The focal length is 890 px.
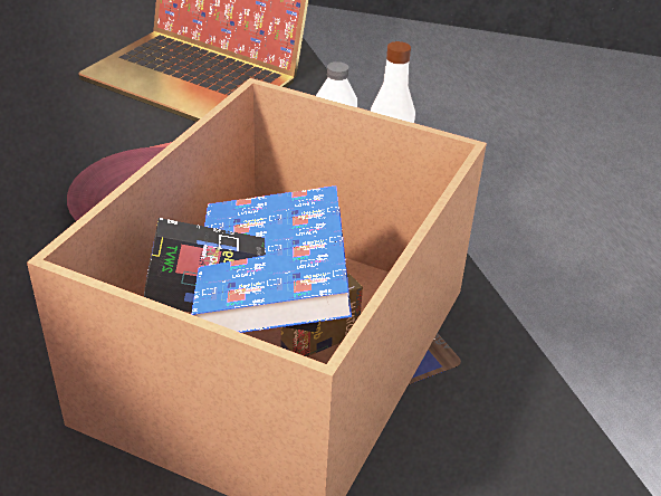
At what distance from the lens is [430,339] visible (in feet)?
3.40

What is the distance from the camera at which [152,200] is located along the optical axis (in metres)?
0.94

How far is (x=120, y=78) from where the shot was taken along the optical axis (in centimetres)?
150.0

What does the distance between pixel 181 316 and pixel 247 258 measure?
15.3cm

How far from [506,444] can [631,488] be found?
133 millimetres

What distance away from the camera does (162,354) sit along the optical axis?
2.572 feet

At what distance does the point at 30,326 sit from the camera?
104.6 cm

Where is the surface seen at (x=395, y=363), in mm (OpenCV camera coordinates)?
(67, 118, 902)

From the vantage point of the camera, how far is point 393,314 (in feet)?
2.72

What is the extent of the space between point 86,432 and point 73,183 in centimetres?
43.5

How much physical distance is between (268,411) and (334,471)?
93 millimetres

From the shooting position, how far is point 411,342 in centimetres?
94.1

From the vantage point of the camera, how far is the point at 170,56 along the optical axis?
157.2cm

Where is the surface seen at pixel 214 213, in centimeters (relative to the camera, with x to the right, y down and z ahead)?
(-12.6, -3.7, 97.7)

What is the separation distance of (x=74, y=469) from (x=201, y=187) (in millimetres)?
342

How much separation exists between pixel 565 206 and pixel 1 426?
226.4cm

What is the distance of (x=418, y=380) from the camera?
3.283ft

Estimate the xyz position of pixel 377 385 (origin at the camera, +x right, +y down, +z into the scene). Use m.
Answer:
(0.046, 0.134, 0.858)
